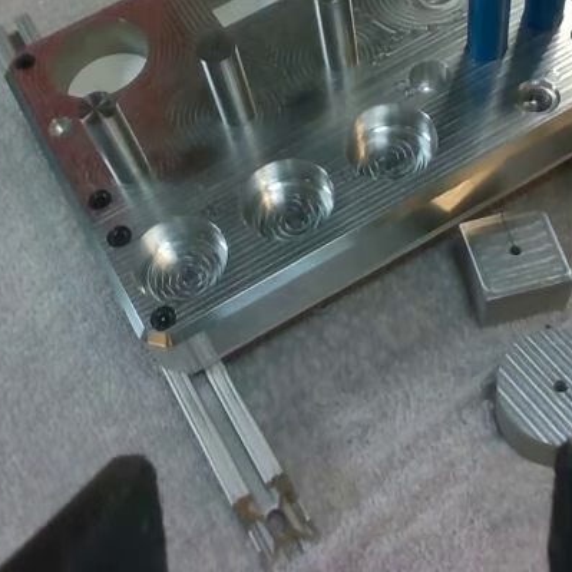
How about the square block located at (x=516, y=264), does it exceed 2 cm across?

yes

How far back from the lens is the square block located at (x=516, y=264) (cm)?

37.4 cm

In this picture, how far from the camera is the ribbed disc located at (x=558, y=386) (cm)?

34.7 cm

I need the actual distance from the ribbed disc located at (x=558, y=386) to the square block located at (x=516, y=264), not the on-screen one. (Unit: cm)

5.6 cm

